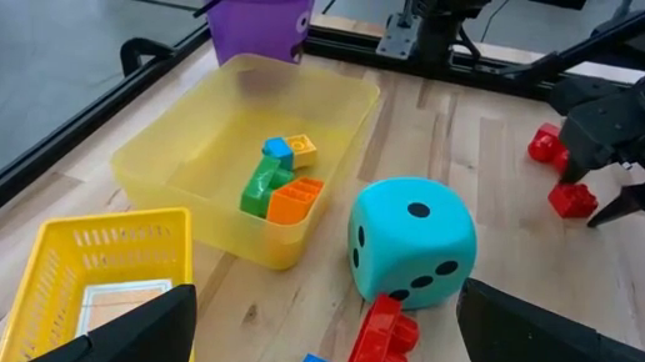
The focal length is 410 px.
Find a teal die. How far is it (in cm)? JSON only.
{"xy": [410, 224], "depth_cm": 29.3}
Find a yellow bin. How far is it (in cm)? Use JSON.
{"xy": [125, 247], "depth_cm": 33.2}
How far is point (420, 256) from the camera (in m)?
0.28
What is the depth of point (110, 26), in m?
2.90
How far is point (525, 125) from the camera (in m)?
0.54
